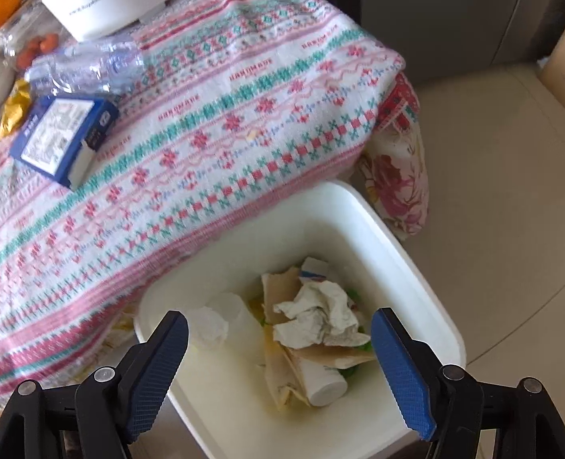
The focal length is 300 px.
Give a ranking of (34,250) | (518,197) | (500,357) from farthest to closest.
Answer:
1. (518,197)
2. (500,357)
3. (34,250)

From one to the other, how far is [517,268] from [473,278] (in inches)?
4.36

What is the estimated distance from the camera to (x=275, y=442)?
258 mm

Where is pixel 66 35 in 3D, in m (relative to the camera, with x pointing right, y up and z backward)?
(-0.386, 0.348, -0.342)

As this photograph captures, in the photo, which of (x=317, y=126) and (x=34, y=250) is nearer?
(x=317, y=126)

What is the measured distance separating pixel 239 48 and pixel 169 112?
9.0cm

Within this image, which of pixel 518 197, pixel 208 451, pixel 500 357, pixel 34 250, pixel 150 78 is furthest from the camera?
pixel 518 197

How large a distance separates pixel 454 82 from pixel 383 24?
1.092 feet

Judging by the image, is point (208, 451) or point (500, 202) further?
point (500, 202)

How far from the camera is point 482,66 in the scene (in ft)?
1.732

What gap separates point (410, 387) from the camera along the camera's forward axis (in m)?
0.062

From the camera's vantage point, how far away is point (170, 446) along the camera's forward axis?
424mm

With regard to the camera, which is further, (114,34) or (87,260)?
(114,34)

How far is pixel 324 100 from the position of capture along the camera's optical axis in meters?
0.197

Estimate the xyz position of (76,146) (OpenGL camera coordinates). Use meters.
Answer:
(-0.184, 0.075, -0.214)

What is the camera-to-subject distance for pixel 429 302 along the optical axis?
0.204m

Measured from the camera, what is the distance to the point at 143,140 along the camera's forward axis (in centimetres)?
23.0

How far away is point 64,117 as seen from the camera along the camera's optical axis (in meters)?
0.231

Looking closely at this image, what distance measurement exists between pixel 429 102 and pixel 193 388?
2.182 feet

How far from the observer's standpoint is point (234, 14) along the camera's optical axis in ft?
0.863

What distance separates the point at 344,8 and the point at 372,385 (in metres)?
0.531

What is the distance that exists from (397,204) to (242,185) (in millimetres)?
226

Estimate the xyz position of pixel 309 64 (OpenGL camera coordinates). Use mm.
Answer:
(22, 137, -222)
